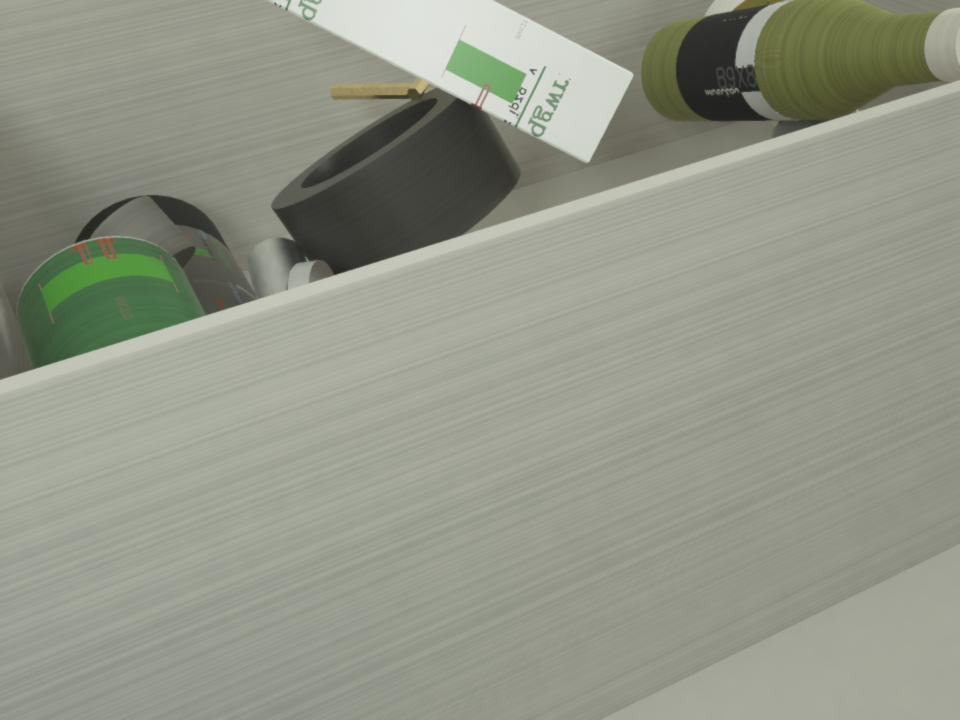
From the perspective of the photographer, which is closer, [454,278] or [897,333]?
[454,278]

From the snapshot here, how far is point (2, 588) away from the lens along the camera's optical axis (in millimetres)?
246

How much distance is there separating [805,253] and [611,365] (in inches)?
2.70

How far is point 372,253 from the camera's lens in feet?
1.49

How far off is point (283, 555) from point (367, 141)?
11.56 inches

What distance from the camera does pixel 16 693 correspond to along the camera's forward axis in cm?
26.5

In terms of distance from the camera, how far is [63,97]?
1.880ft

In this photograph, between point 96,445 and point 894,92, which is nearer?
point 96,445

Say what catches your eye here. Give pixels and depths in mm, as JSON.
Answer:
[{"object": "hex key", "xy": [380, 91], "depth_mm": 519}, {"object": "bottle", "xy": [795, 60], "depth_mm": 497}]

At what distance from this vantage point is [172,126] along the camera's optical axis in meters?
0.61

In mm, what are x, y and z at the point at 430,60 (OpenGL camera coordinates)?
(-18, 108, -376)

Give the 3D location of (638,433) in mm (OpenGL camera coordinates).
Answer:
(48, -22, -318)

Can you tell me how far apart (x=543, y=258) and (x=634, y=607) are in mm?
156

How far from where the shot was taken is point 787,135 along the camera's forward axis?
28.7 centimetres

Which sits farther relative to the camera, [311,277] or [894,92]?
[894,92]

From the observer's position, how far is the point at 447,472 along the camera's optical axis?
29.1 cm

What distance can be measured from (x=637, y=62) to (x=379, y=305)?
0.53 metres

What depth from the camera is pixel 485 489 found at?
301mm
